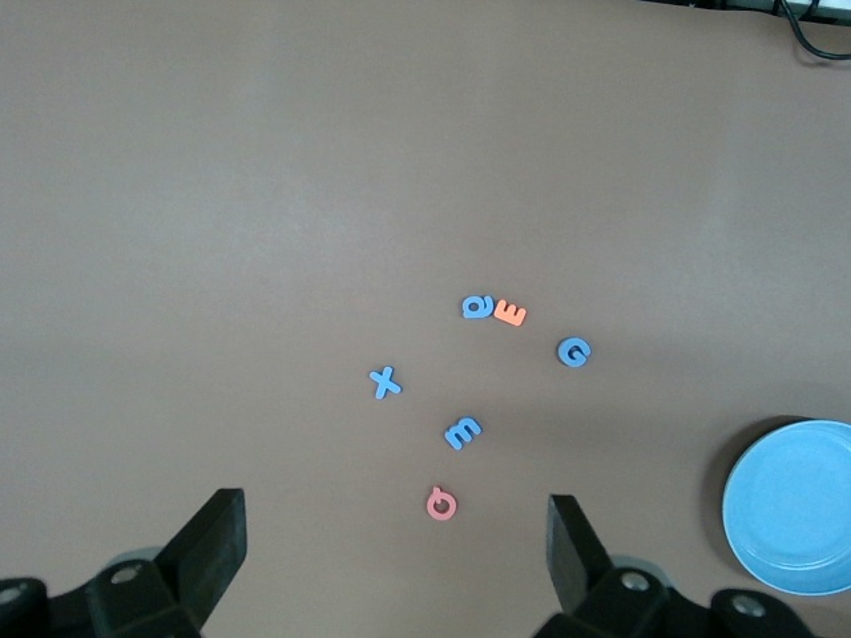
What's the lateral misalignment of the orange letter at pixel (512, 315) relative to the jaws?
It's 10.0 cm right.

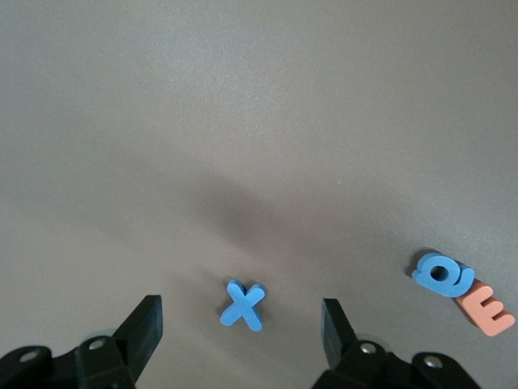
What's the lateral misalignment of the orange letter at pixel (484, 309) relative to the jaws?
It's 15.3 cm right.

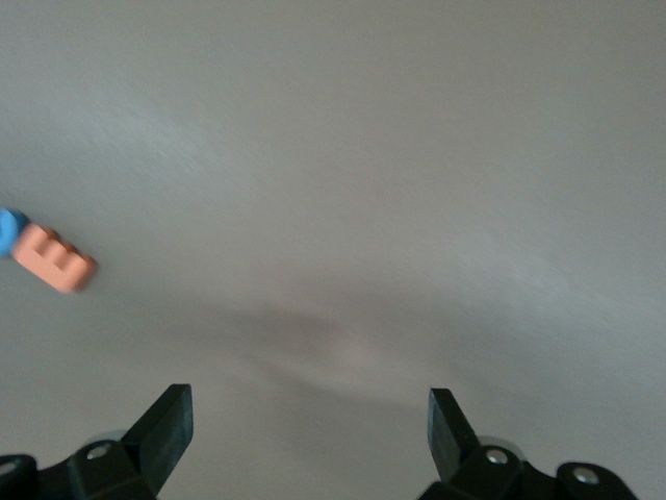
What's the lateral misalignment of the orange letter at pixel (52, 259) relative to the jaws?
It's 12.9 cm left.

